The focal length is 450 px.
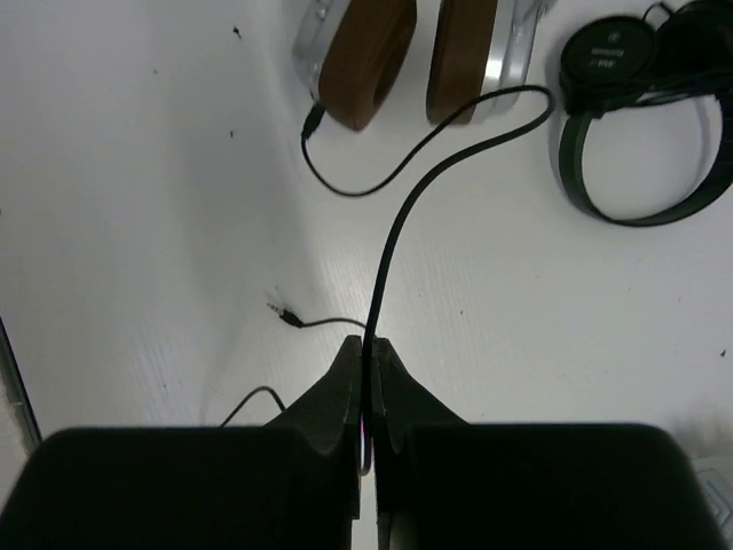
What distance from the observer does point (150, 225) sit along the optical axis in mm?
326

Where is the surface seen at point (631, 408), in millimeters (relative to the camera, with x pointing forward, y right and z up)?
(405, 233, -116)

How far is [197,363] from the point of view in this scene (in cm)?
33.9

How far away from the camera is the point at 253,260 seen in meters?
0.340

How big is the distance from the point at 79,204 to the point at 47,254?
4.2cm

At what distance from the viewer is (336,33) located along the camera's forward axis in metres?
0.212

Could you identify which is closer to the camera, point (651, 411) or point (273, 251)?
point (273, 251)

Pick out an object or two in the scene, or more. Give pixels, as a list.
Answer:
- thin black cable [391,241]

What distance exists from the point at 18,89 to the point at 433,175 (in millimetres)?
298

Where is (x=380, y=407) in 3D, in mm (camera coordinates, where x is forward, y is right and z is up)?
(86, 1, -24)

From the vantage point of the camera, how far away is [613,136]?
1.253 feet

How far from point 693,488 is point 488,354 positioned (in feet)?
1.171

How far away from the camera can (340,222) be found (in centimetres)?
34.9

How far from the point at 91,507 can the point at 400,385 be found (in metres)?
0.072

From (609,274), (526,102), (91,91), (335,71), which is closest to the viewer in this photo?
(335,71)

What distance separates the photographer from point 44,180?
12.29 inches

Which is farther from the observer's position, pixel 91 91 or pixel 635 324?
pixel 635 324

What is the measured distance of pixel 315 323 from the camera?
0.351 m
